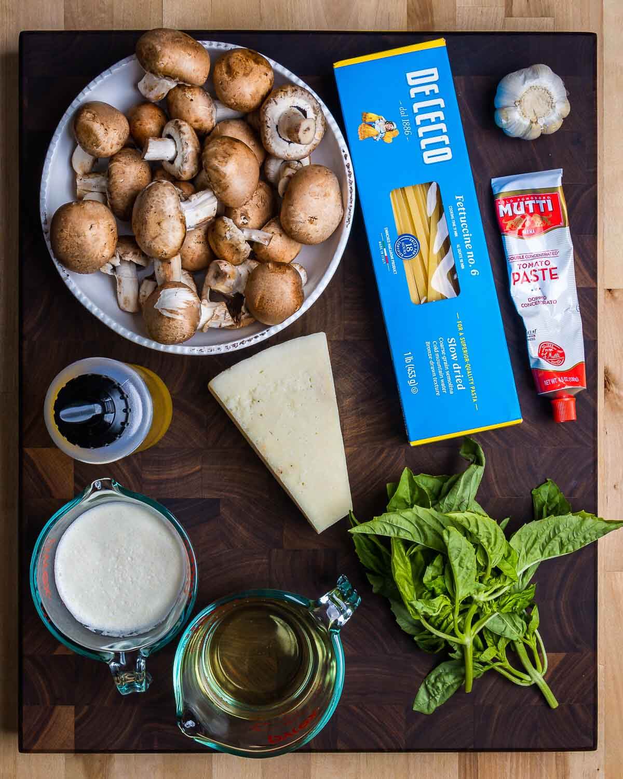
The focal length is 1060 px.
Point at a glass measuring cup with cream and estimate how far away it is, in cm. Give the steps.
Pixel: (114, 579)
Edges: (97, 481), (133, 691)
Size in the image = √((133 - 97)² + (691 - 481)²) = 213 px
Actual size ≈ 14.0 cm
Depth = focal length × actual size / size in the image = 1060 × 14.0 / 213 = 69.7 cm
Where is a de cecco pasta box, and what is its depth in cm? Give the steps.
Pixel: (428, 241)
Edges: (387, 51), (465, 431)
Size in the image = √((465 - 387)² + (431 - 51)²) = 388 px
Actual size ≈ 26.7 cm
Depth = focal length × actual size / size in the image = 1060 × 26.7 / 388 = 72.9 cm
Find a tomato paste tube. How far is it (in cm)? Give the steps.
Pixel: (543, 281)
Edges: (524, 174), (566, 421)
Size in the image = √((566 - 524)² + (421 - 174)²) = 251 px
Actual size ≈ 17.5 cm
Depth = focal length × actual size / size in the image = 1060 × 17.5 / 251 = 73.9 cm
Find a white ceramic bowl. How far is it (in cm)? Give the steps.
Pixel: (103, 283)
Edges: (44, 169), (339, 263)
Size in the image = √((339 - 44)² + (263 - 169)²) = 310 px
Actual size ≈ 20.6 cm
Depth = focal length × actual size / size in the image = 1060 × 20.6 / 310 = 70.4 cm
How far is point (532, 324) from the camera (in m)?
0.740
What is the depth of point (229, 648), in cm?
71.6
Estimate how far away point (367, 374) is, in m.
0.746
